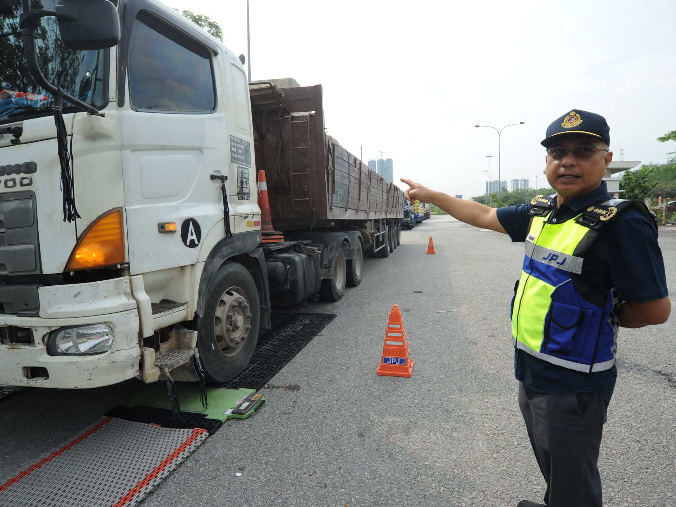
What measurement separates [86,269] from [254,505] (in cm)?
156

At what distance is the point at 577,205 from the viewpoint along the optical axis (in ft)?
5.28

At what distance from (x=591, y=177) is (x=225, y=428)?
265 centimetres

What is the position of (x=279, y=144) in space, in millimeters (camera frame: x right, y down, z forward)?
(-764, -1420, 5513)

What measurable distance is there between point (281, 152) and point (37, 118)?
3.38m

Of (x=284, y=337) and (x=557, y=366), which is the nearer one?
(x=557, y=366)

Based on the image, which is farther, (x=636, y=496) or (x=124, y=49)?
(x=124, y=49)

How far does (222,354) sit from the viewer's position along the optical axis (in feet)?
11.3

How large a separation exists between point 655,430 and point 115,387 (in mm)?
4056

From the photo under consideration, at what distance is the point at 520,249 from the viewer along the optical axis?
13.8 metres

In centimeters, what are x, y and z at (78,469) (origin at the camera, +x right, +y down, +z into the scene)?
(-151, 126, 249)

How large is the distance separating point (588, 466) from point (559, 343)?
1.50ft

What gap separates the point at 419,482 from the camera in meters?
2.33

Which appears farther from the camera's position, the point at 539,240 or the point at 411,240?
the point at 411,240

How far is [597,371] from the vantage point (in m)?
1.51

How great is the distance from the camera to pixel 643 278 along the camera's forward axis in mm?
1402

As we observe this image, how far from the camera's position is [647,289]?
141 centimetres

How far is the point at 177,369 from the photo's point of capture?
3164 mm

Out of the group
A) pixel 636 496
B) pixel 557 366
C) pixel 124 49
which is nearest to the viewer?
pixel 557 366

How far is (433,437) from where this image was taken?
109 inches

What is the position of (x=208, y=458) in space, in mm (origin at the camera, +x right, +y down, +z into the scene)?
(-783, 1243, 2579)

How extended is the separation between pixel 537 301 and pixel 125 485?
233 cm

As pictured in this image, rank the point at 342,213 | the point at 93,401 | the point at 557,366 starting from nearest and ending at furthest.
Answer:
the point at 557,366 → the point at 93,401 → the point at 342,213
